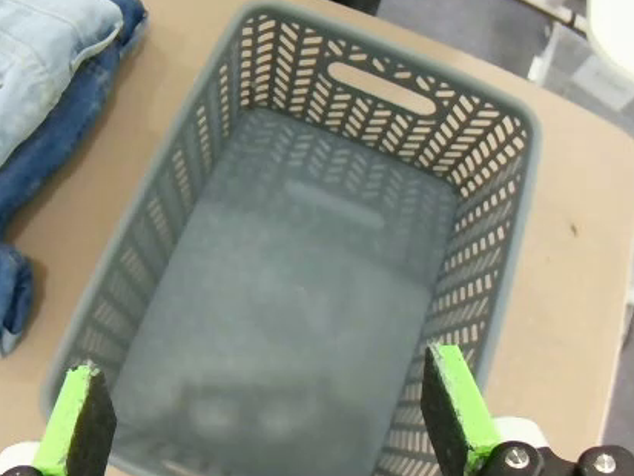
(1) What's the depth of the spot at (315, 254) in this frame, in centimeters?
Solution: 43.3 centimeters.
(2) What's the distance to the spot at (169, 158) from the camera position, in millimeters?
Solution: 319 millimeters.
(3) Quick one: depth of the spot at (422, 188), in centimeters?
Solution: 46.5 centimeters.
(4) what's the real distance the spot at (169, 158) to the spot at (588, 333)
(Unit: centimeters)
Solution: 38.0 centimeters.
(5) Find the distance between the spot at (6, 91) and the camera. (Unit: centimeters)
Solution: 33.0 centimeters.
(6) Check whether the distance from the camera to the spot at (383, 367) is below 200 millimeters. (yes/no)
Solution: No.
